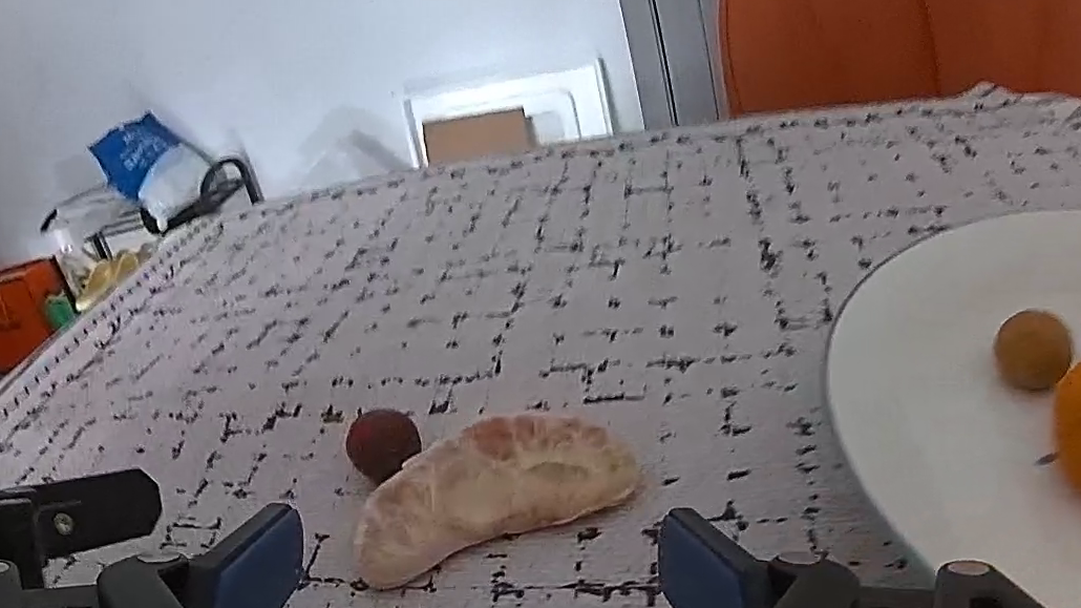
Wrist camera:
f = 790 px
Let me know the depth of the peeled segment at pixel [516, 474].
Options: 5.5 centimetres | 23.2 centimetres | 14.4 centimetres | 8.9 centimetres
23.2 centimetres
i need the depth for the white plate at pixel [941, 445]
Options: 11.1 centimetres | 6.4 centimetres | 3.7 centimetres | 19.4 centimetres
19.4 centimetres
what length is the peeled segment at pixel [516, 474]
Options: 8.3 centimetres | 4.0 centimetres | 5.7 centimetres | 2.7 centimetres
8.3 centimetres
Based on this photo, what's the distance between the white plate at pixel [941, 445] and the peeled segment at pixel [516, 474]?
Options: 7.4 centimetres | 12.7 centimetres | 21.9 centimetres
12.7 centimetres
